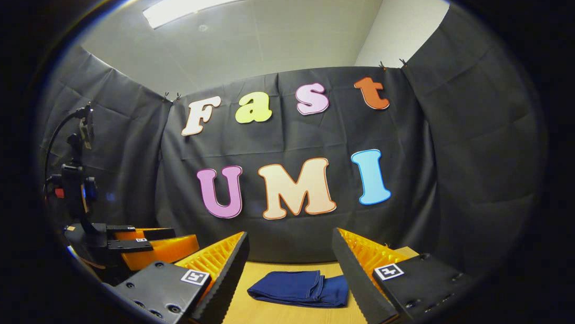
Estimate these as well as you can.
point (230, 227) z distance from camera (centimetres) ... 80
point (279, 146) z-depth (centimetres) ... 87
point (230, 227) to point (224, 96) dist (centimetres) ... 94
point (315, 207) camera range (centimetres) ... 77
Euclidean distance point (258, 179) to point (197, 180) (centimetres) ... 38
